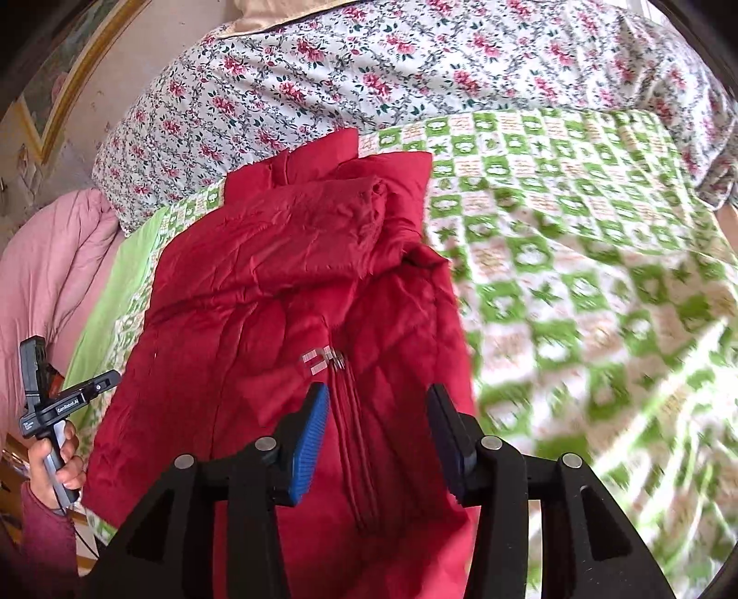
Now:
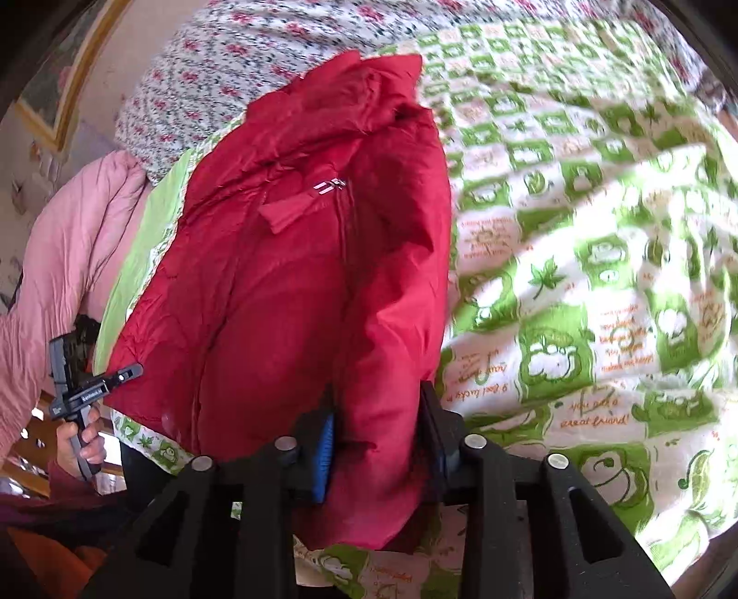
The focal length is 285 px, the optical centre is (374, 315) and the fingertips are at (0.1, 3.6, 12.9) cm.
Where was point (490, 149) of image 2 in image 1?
[512, 334]
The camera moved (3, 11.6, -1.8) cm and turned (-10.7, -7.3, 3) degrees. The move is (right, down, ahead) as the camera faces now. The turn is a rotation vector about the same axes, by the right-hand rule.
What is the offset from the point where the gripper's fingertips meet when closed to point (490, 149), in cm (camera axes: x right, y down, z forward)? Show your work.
In image 1: (512, 334)
Lens distortion: too large to triangulate
Depth by eye ≈ 20.1 cm
Right of the camera ≈ 10.1 cm
Down from the camera ≈ -14.4 cm
From the fingertips = (right, down, depth) − fingertips = (10.1, -14.4, 20.1) − (0.1, 3.6, 12.9) = (10.0, -18.0, 7.2) cm
Between the fingers? no
